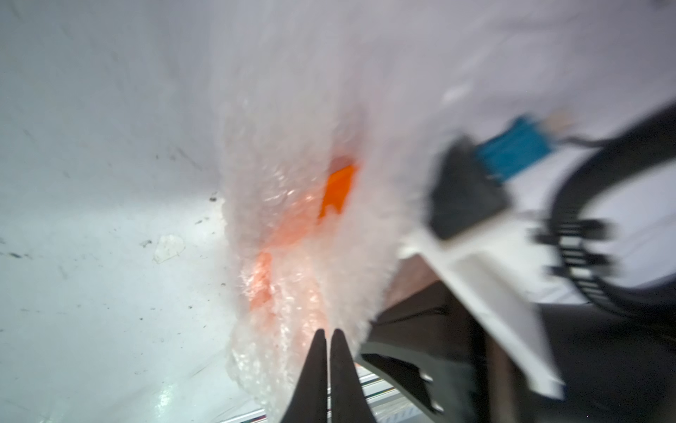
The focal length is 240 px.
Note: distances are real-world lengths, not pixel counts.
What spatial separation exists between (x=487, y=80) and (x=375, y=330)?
142 mm

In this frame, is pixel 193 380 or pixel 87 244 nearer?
pixel 87 244

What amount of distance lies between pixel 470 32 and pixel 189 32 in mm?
120

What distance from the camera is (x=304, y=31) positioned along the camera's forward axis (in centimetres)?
9.3

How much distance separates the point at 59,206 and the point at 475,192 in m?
0.163

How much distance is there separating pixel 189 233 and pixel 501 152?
136 mm

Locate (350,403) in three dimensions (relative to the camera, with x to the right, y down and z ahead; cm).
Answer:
(0.4, 4.7, 6.0)

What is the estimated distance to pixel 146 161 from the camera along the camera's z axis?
0.099 metres

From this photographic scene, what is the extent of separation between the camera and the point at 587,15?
0.399 feet

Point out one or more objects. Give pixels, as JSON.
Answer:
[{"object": "orange plate", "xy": [337, 191]}, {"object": "bubble wrap", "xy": [293, 285]}]

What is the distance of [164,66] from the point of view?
8.7 centimetres

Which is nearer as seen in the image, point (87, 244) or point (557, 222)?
point (557, 222)

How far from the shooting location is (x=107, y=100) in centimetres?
8.7

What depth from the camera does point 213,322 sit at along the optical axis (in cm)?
14.9

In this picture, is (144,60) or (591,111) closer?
(144,60)

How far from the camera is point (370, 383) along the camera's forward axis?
0.240 meters

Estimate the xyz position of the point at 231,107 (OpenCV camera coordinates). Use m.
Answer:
(-0.043, -0.039, 0.099)

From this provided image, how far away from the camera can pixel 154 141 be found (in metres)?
0.097
